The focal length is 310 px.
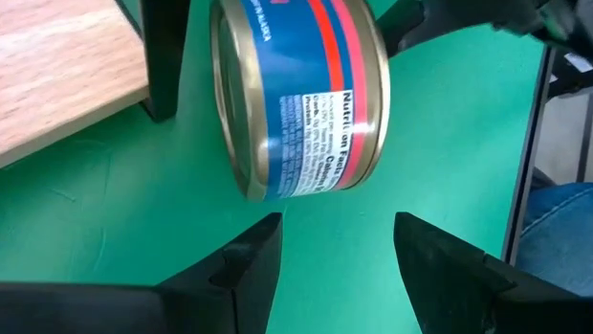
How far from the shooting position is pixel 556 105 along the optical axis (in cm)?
146.4

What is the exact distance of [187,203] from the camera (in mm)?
144

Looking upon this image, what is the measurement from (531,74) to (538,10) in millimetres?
216

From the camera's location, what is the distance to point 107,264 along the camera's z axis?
0.426 feet

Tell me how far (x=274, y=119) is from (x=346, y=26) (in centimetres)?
3.6

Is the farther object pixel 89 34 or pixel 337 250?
pixel 337 250

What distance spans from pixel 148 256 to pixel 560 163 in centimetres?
187.0

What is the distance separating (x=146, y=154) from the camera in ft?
0.46

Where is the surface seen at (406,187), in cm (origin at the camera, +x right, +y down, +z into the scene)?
(7.1, 1.3, 19.7)

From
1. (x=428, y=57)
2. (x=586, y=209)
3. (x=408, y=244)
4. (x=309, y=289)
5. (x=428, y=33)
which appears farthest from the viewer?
(x=586, y=209)

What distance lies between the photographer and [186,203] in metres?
0.14

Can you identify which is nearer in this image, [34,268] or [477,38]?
[34,268]

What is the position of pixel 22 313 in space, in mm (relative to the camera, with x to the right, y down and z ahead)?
(-32, 17, 36)

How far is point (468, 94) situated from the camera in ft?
0.75

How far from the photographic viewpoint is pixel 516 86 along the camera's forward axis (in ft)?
0.83

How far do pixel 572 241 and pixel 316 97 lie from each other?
50.1 cm

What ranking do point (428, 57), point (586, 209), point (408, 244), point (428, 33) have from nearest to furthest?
point (408, 244), point (428, 33), point (428, 57), point (586, 209)

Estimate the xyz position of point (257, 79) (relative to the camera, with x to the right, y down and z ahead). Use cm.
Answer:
(-1.1, -2.4, 8.5)

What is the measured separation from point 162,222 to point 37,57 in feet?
0.25

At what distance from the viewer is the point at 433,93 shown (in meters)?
0.21

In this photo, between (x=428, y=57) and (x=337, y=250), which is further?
(x=428, y=57)

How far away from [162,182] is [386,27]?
0.12 metres

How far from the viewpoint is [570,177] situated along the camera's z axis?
147.8cm
